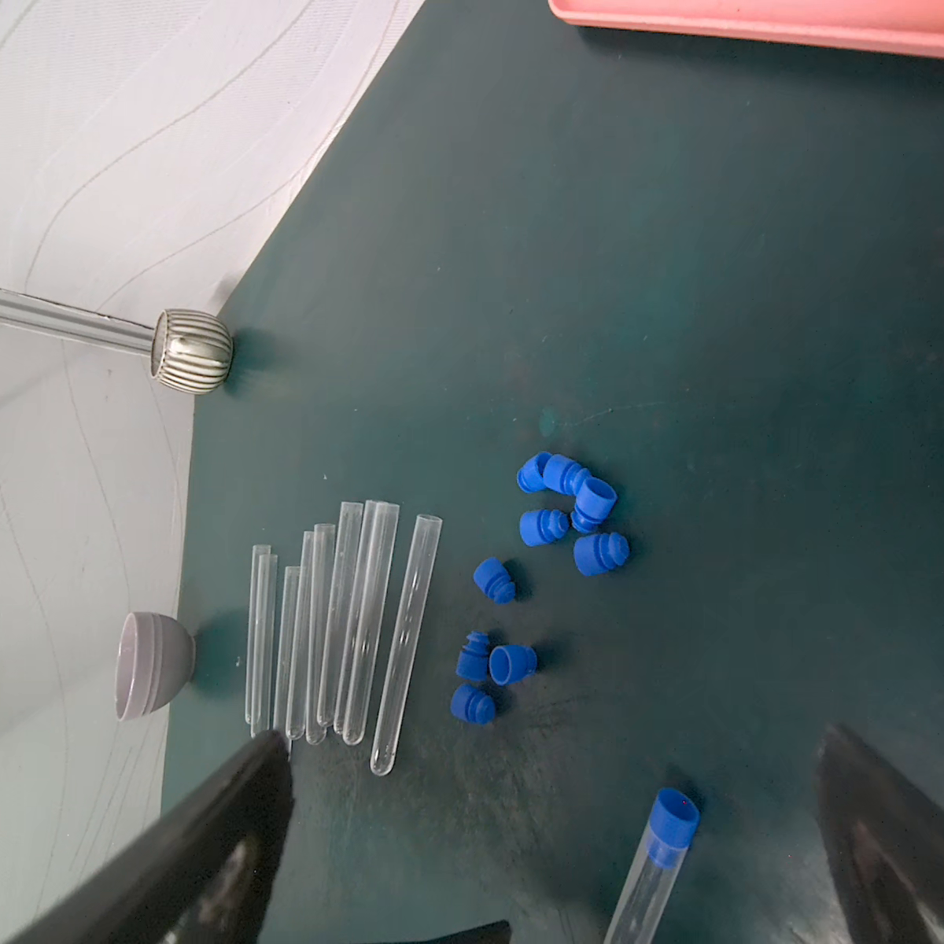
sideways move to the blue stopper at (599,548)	Right 22 mm.
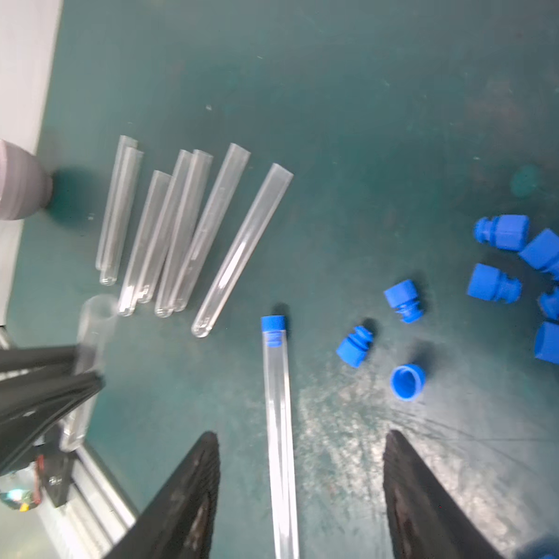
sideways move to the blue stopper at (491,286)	Right 94 mm.
